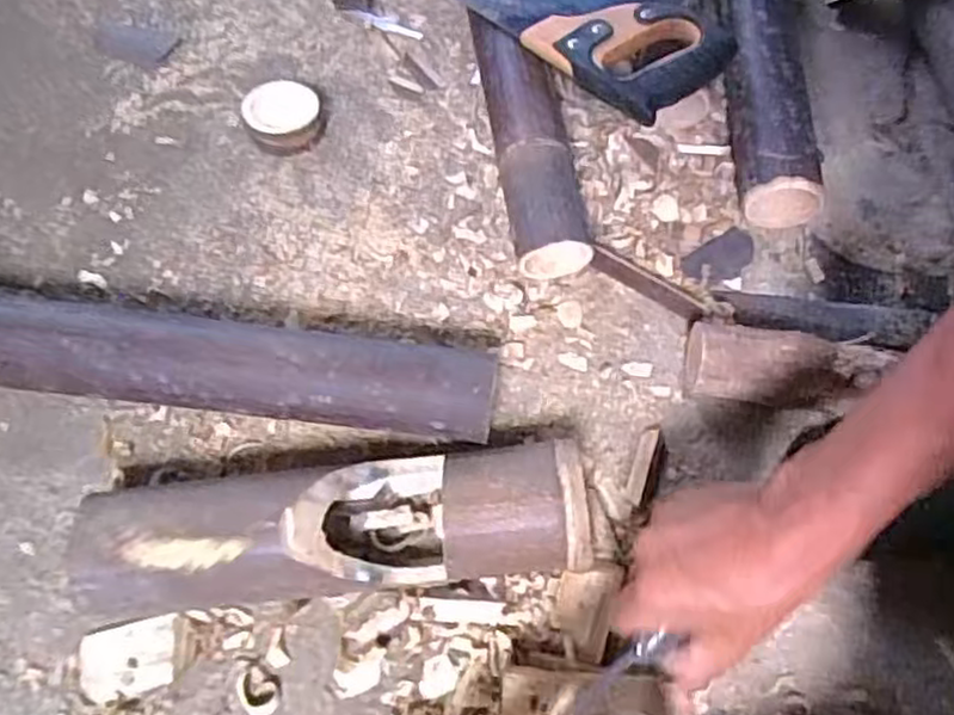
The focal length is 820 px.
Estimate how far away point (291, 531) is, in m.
0.495
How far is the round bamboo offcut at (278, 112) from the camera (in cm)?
69.7
